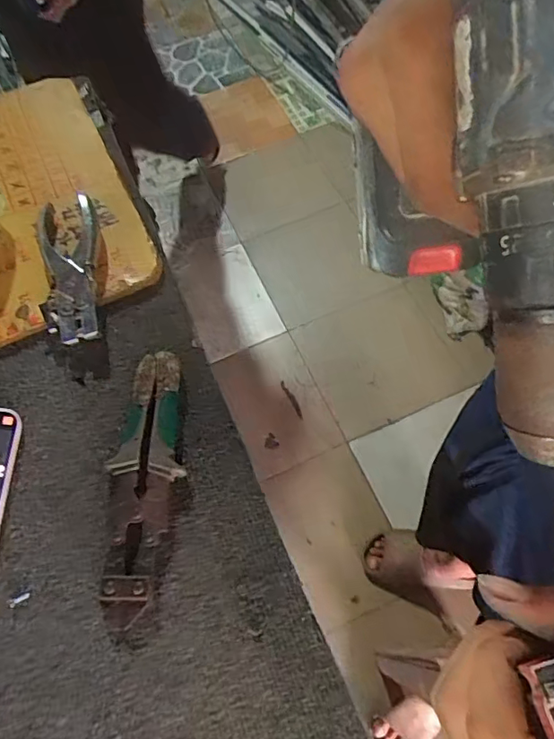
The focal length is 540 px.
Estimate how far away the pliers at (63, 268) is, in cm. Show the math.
Edge pixels: (78, 193), (79, 343)
True size across the view ≈ 13.8 cm
Size in pixels = √((79 - 78)² + (343 - 193)²) = 150 px
Distance = focal length × true size / size in pixels = 540 × 13.8 / 150 = 49.7 cm
